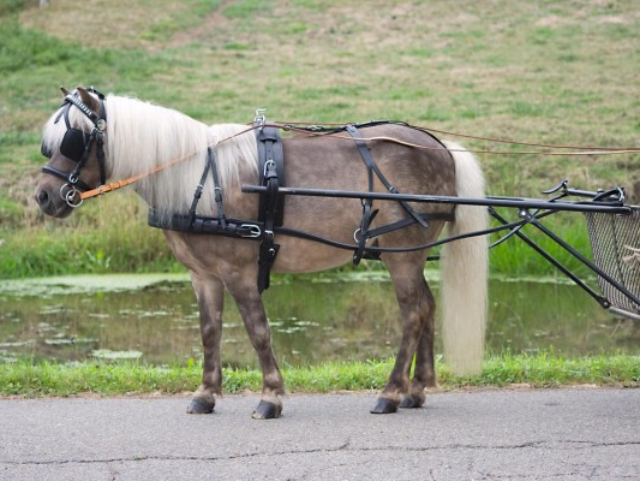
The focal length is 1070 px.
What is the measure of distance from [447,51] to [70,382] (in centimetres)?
2045

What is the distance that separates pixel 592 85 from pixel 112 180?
16.8 meters

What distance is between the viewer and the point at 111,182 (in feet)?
20.7

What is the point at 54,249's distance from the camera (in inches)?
560

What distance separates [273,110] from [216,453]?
1509 centimetres

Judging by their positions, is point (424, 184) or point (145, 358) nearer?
point (424, 184)

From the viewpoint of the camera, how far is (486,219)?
22.4 ft

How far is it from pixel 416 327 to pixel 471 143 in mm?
11615

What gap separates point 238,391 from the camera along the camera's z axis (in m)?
6.88

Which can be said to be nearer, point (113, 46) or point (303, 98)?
point (303, 98)

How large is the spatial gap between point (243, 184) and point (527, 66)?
1846 centimetres

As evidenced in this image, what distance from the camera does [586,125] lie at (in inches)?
724

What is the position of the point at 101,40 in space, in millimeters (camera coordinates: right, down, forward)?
(-5738, -5249, 28100)

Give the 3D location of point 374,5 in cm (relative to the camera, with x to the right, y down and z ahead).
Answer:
(162, -704, 3210)

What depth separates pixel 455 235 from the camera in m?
6.76

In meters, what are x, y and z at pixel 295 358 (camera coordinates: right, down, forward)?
(-0.21, 1.02, 9.19)

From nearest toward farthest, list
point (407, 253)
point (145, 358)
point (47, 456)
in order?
point (47, 456)
point (407, 253)
point (145, 358)

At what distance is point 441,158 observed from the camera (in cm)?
668

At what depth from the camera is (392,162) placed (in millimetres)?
6509

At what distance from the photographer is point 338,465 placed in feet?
16.7

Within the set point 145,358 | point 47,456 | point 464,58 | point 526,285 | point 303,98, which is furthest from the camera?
point 464,58

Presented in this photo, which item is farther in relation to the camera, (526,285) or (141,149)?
(526,285)

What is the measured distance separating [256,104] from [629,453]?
16314mm
